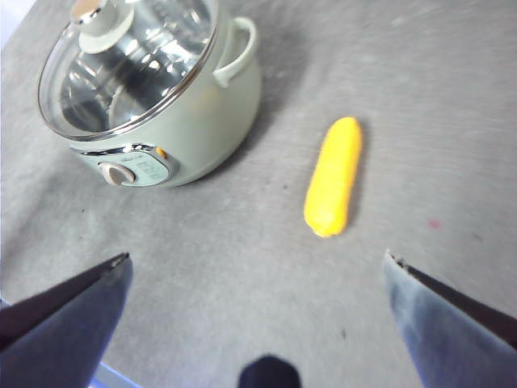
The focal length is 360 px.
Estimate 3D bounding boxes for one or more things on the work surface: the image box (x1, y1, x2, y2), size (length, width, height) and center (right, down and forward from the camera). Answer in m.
- yellow corn cob: [304, 117, 362, 238], [0.130, 0.042, 0.030], [0.080, -0.017, 0.382] m

